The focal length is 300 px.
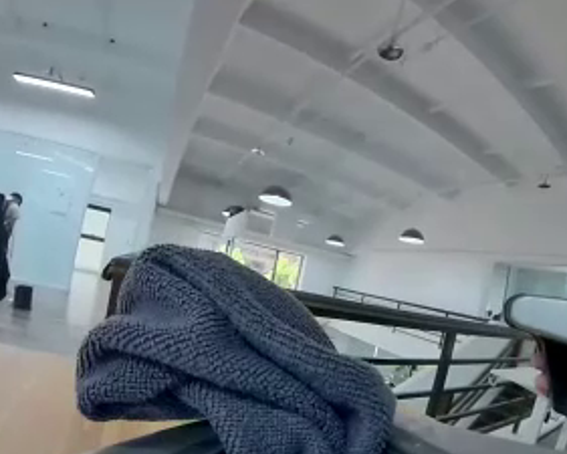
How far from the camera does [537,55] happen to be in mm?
2355

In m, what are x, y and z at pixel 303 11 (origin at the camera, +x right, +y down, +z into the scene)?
(0.178, -2.266, 2.901)

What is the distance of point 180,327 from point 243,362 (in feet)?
0.061

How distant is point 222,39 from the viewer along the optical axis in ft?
4.855

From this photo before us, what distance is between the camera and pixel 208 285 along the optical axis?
81 millimetres

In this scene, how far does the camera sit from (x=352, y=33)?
3041 mm

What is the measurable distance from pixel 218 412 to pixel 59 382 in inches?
27.20

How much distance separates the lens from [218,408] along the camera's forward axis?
0.067 m

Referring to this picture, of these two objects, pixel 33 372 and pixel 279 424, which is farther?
pixel 33 372

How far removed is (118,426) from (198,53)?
5.873 feet

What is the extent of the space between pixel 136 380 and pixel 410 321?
1.369m

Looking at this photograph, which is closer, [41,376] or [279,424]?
[279,424]

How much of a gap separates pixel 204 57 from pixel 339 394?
1.941m

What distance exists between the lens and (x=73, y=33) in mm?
3300

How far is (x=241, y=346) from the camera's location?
0.075 metres

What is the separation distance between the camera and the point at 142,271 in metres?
0.084

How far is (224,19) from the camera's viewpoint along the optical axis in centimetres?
131.8

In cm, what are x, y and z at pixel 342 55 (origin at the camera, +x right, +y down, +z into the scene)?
(66.6, -206.8, 342.6)

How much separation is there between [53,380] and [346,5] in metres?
3.485

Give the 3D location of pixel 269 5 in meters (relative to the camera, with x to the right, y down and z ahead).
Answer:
(-0.175, -2.335, 2.904)
